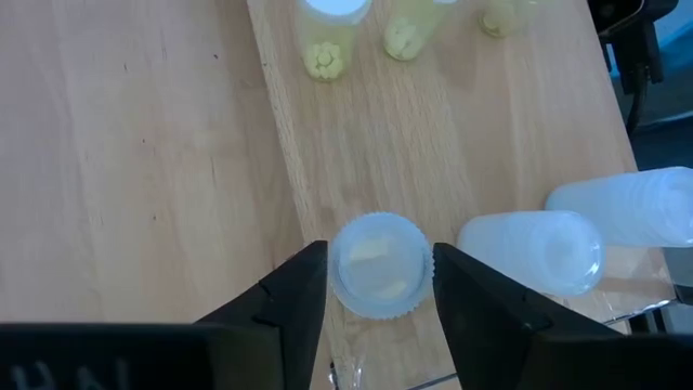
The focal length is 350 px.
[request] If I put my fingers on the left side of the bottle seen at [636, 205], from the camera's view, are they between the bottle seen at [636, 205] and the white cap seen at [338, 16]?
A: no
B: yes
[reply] B
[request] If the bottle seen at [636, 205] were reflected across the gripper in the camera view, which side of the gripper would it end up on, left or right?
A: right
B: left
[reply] B
